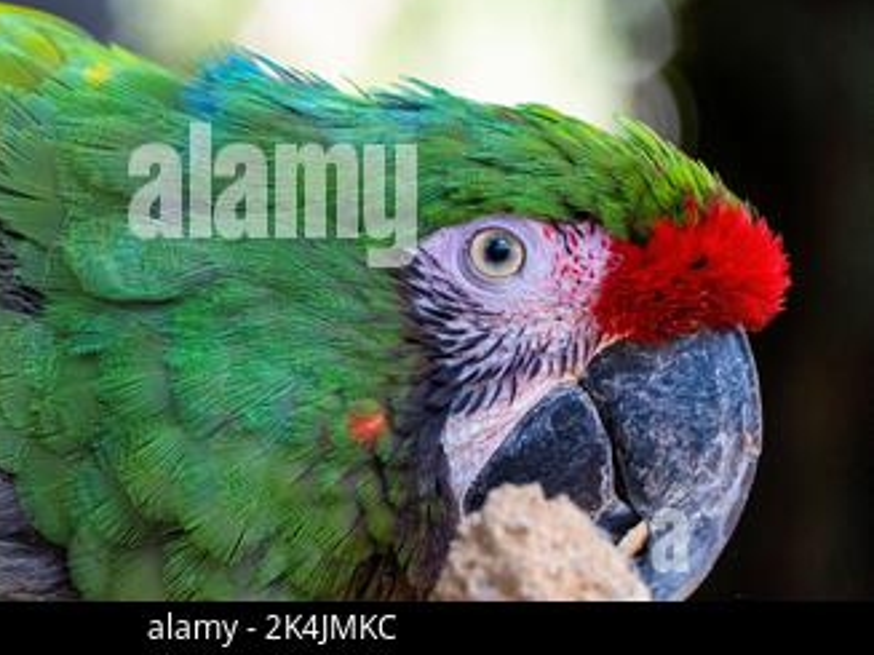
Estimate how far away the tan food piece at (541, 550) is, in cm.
64.4
